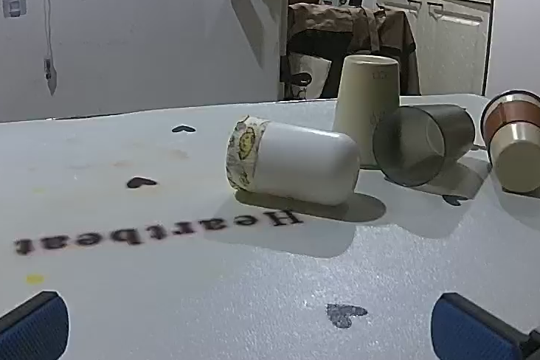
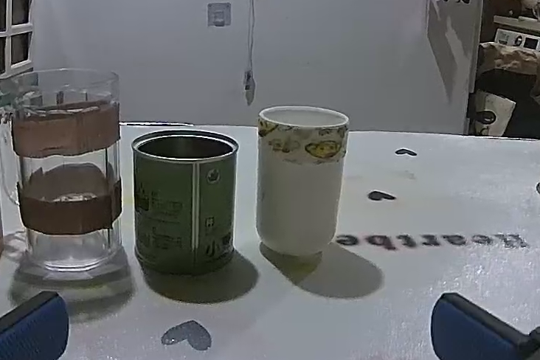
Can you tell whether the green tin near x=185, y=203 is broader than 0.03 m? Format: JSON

{"answer": true}

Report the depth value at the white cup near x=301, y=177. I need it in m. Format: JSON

{"answer_m": 0.367}

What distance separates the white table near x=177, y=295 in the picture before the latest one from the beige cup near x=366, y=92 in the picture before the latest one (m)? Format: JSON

{"answer_m": 0.290}

